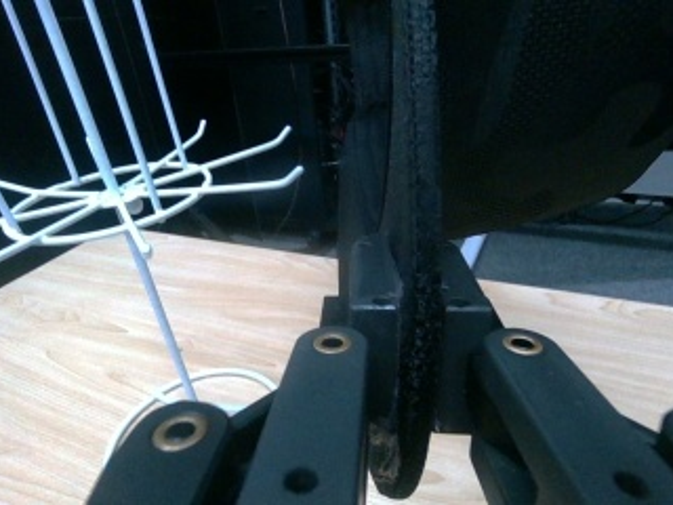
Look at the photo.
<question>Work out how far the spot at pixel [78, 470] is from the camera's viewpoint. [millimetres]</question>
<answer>340 mm</answer>
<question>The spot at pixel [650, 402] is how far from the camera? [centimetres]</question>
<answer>33.6 cm</answer>
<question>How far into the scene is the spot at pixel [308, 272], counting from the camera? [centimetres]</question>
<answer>55.3 cm</answer>
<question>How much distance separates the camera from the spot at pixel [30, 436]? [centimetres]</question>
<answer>37.3 cm</answer>
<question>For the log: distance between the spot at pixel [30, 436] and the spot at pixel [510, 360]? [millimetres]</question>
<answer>429 mm</answer>
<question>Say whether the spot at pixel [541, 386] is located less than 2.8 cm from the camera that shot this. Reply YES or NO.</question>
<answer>NO</answer>
